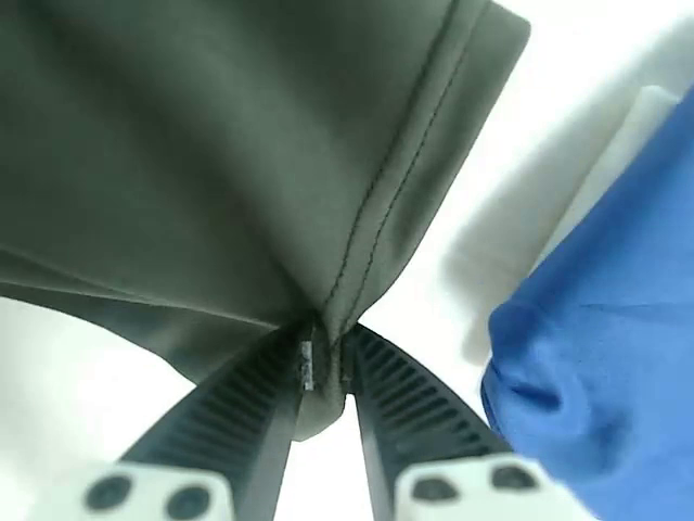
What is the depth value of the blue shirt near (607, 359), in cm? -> It's about 13.3 cm away.
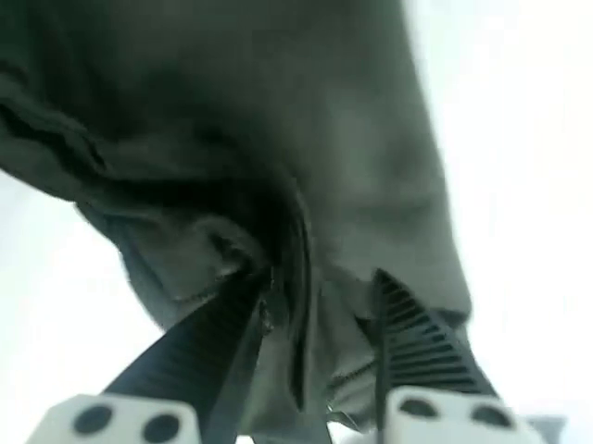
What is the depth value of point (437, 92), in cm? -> It's about 13.5 cm away.
